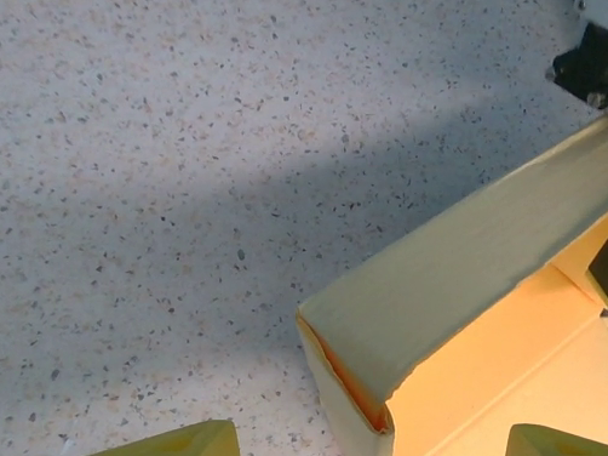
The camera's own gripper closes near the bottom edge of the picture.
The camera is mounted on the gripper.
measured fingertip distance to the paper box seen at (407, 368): 2.4 cm.
